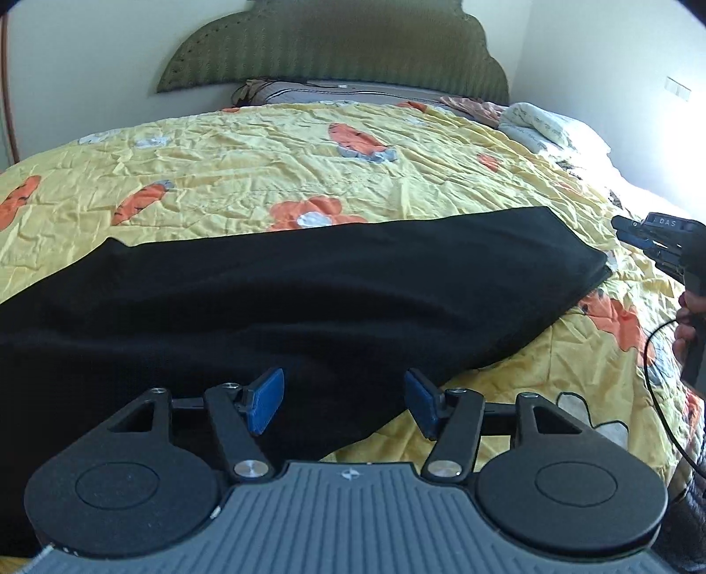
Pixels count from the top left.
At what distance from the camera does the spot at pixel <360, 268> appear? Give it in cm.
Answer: 25.3 centimeters
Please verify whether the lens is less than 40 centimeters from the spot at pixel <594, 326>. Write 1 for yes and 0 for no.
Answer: 1
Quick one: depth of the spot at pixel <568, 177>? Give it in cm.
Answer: 66.2 centimeters
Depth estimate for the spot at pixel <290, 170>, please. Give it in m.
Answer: 0.390 meters
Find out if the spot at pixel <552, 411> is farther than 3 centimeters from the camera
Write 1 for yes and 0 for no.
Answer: 1
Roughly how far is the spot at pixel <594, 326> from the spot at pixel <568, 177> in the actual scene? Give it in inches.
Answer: 24.3 inches
